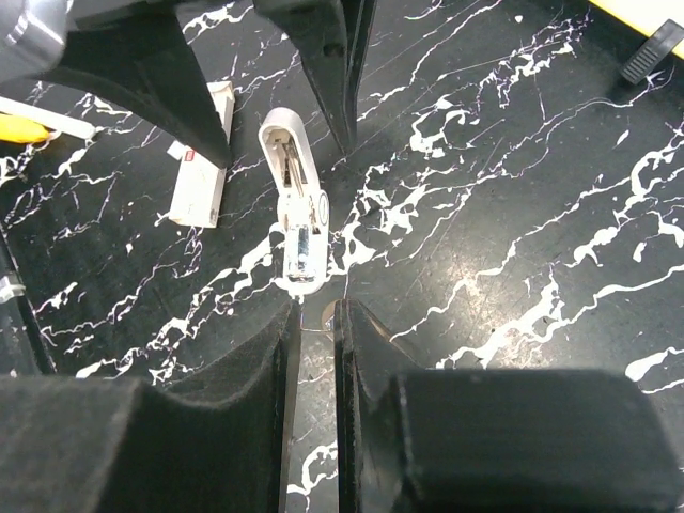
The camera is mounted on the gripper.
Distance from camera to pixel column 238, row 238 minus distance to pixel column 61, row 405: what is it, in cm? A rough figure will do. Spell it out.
twenty-six centimetres
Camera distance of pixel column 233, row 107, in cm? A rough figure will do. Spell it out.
thirty-one centimetres
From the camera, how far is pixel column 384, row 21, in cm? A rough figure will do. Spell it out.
twenty-nine centimetres
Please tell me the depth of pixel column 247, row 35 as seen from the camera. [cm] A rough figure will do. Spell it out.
thirty-two centimetres
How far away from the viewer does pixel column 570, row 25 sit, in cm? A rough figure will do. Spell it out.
twenty-six centimetres
